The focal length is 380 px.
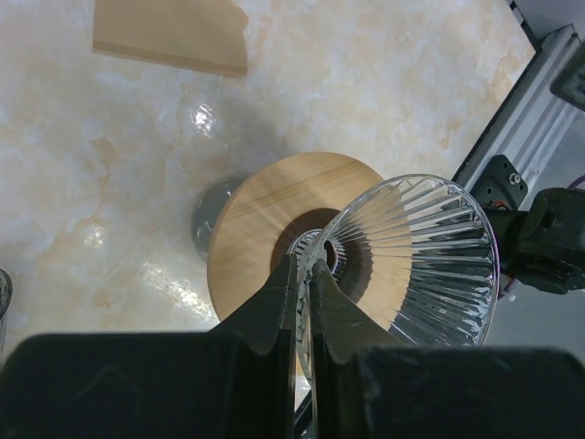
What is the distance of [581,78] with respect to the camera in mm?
77

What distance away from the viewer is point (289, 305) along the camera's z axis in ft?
0.32

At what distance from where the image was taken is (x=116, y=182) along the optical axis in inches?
11.31

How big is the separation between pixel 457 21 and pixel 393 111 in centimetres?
13.8

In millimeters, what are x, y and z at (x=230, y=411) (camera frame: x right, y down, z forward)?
(-5, 17, 32)

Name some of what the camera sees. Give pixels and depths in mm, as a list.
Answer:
- dripper (412, 264): 198 mm

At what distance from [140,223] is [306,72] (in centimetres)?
19.5

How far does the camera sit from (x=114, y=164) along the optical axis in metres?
0.29

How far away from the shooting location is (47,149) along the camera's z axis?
0.27m

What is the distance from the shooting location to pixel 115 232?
0.950 feet

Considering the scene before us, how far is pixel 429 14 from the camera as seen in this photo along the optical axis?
1.295 feet

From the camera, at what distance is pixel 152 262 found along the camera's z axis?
0.991ft

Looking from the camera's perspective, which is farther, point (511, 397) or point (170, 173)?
point (170, 173)

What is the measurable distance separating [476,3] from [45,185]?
0.47 meters

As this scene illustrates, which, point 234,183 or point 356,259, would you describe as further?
point 234,183

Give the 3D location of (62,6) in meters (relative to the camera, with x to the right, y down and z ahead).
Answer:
(-0.161, -0.149, 0.265)

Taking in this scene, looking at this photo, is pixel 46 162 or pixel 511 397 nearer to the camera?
pixel 511 397
